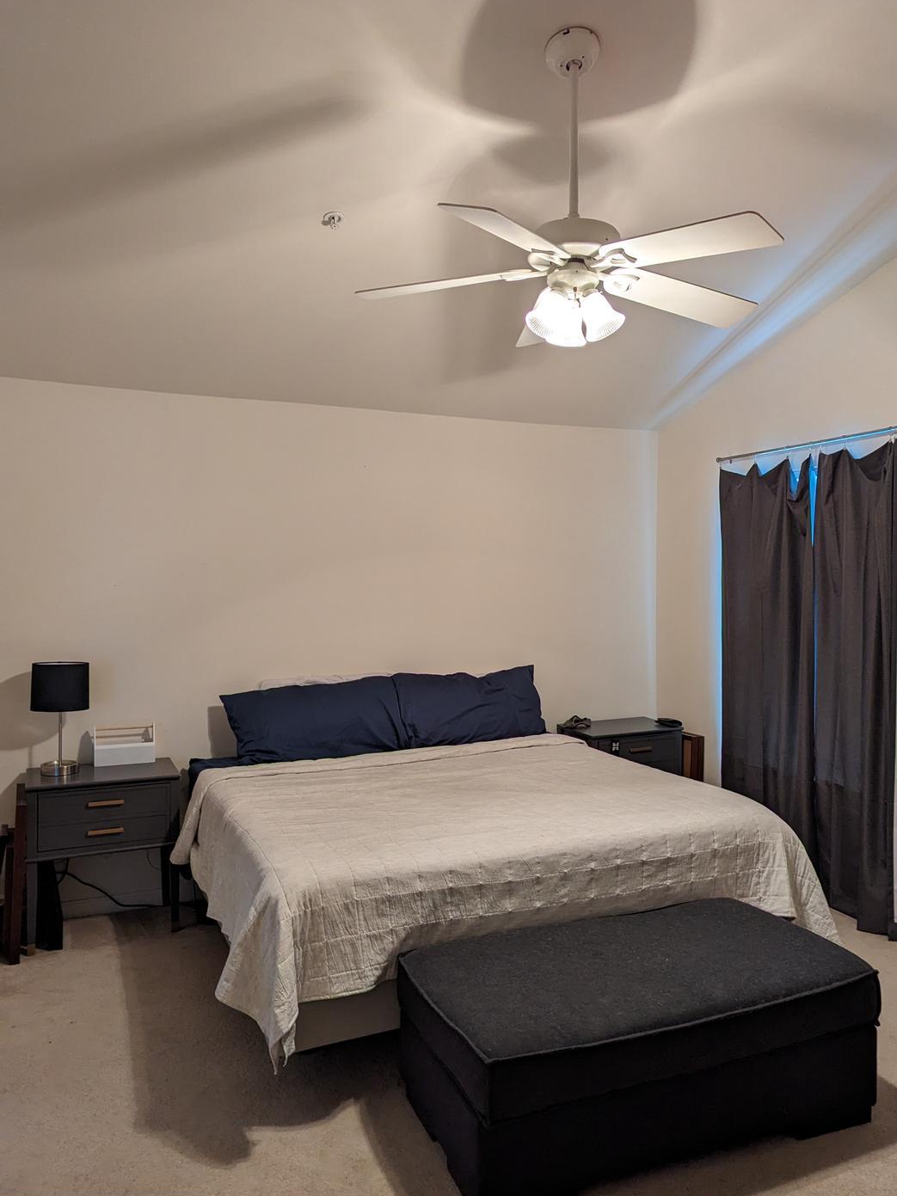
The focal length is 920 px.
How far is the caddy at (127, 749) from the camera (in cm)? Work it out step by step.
Edge pixels: (92, 748), (155, 744)
Physical size: about 29.1 cm
Apparent size = sqrt((155 - 92)^2 + (748 - 744)^2) = 63 px
Distance = focal length * physical size / apparent size = 920 * 29.1 / 63 = 425.0 cm
